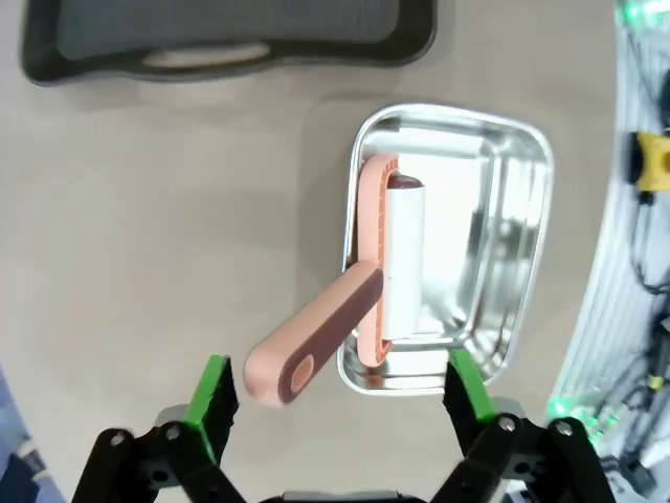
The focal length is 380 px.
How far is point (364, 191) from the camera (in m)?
0.203
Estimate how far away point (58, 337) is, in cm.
27.3
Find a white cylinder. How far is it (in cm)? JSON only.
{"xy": [405, 194], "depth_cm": 21.1}
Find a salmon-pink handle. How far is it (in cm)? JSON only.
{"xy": [289, 356], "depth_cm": 13.4}
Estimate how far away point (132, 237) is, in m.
0.254
